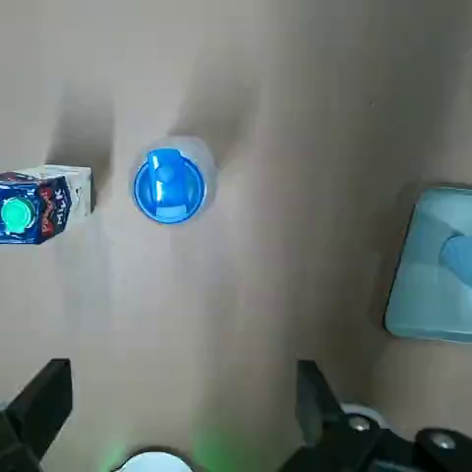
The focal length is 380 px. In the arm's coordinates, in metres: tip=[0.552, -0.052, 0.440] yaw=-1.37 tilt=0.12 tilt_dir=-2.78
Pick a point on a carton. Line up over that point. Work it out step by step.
Carton: at (28, 206)
Where the gripper would land: (199, 203)
Gap right in the image ~ -0.187 m
Gap up in the image ~ 0.022 m
Image right, in the arm's axes = (cos(yaw), sin(yaw)) = (cos(-1.37), sin(-1.37)) = (0.199, -0.980)
Image up, in the arm's axes = (-sin(yaw), cos(yaw)) = (0.980, 0.199)
Move = gap right * image right + gap up * image up = -0.187 * (0.199, -0.980) + 0.022 * (0.980, 0.199) = (-0.016, 0.188) m
Target = tip + move = (0.552, -0.052) + (-0.016, 0.188) = (0.536, 0.136) m
Length of the move = sqrt((-0.016)**2 + 0.188**2) = 0.189 m
Lined up already (within 0.02 m)? 0.189 >= 0.02, so no
